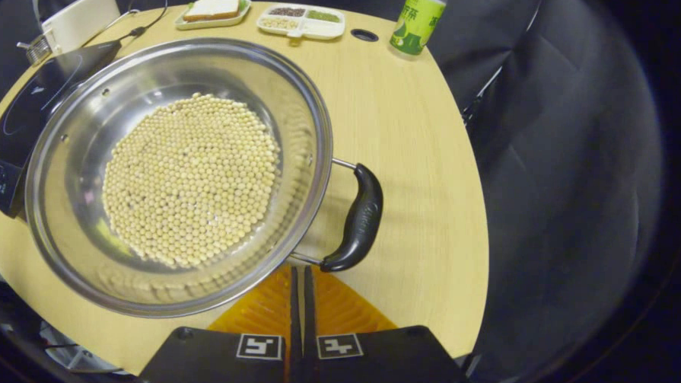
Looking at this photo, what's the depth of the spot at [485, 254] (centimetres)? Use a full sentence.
The camera sees the spot at [485, 254] at a depth of 23.5 cm.
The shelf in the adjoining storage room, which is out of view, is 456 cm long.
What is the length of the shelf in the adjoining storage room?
456 cm
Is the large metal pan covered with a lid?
No, the pan is uncovered.
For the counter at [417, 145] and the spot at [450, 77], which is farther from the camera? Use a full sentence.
For the counter at [417, 145] versus the spot at [450, 77], the deeper object is the spot at [450, 77].
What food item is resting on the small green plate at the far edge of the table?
A slice of bread
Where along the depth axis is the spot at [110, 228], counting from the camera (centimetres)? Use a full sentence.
The spot at [110, 228] has a depth from the camera of 14.1 cm.
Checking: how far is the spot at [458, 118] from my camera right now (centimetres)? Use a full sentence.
In this image, the depth of the spot at [458, 118] is roughly 32.2 cm.
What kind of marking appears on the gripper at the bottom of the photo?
Black-and-white square markers
